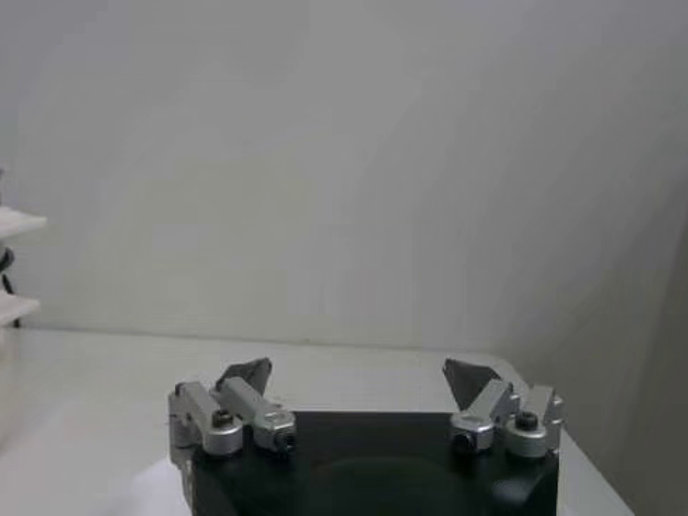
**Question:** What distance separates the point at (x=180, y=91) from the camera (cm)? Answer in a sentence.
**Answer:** Its depth is about 53.9 centimeters.

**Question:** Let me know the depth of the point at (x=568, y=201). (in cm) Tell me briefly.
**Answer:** Estimated at 57.0 centimeters.

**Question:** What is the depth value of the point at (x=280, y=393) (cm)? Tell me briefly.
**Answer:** 48.4 centimeters, roughly.

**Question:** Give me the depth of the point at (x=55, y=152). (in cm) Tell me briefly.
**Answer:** Close to 55.5 centimeters.

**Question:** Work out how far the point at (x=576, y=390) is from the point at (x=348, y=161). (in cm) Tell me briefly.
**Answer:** Estimated: 44.1 centimeters.

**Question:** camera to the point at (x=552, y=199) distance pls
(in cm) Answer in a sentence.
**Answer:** I'd say 56.9 centimeters.

